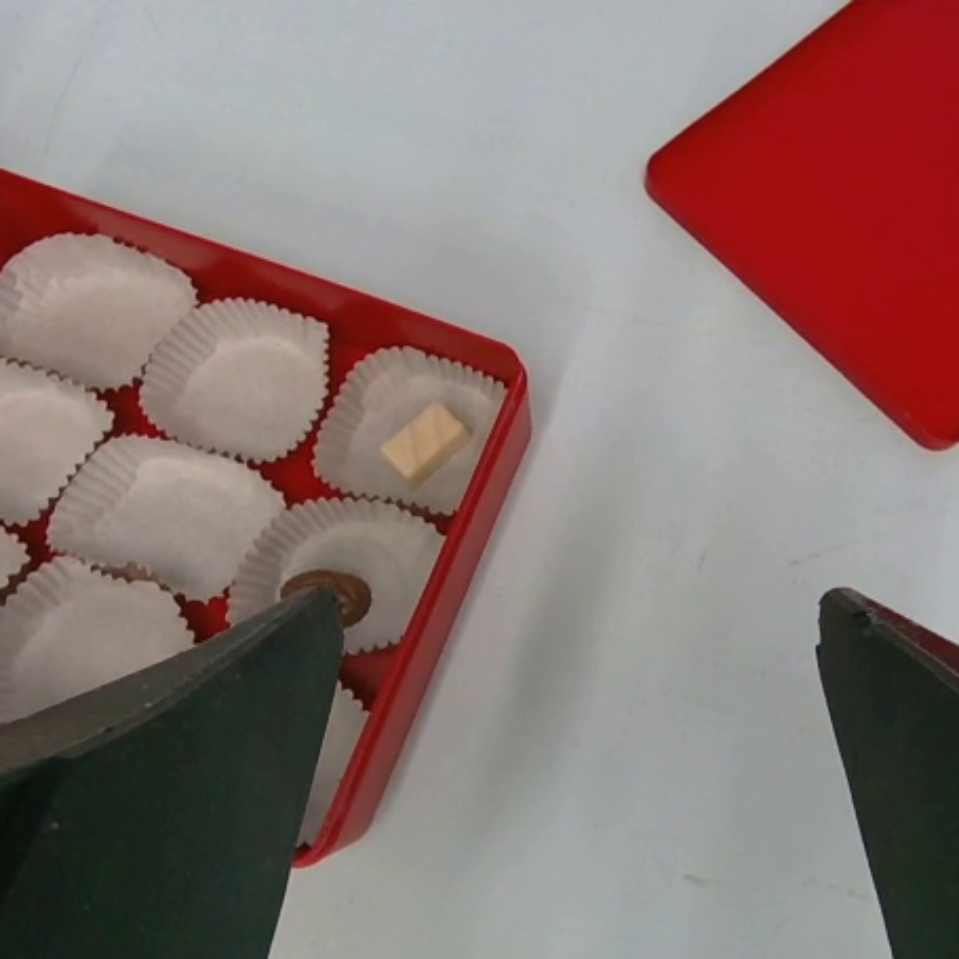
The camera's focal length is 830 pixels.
In the camera view, does sliding the tan cube at (422, 441) away from the red square lid mean moving it right or left?
Answer: left
Cutting a strip off one side of this photo to lose the red square lid but keep the tan cube at (422, 441), which side should I cut, left or right?
Answer: right
Sorting the red square lid and the tan cube at (422, 441) by pixel row counted from the top, smallest first, which ends up first in the list: the red square lid or the tan cube at (422, 441)?
Answer: the red square lid
